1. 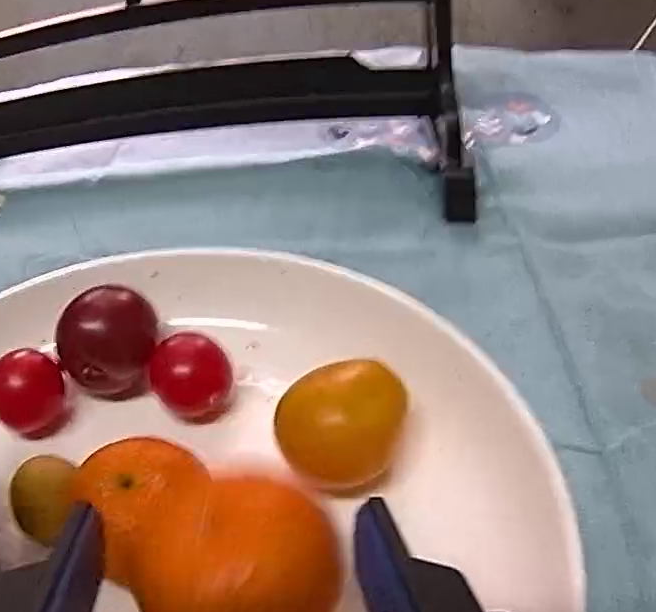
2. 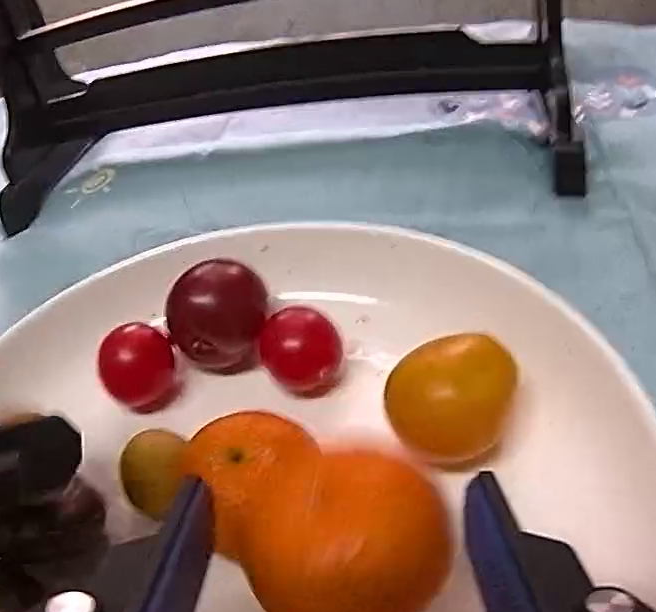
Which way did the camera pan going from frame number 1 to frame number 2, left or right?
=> left
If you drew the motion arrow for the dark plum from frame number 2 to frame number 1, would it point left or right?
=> left
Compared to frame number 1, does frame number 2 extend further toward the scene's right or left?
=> left
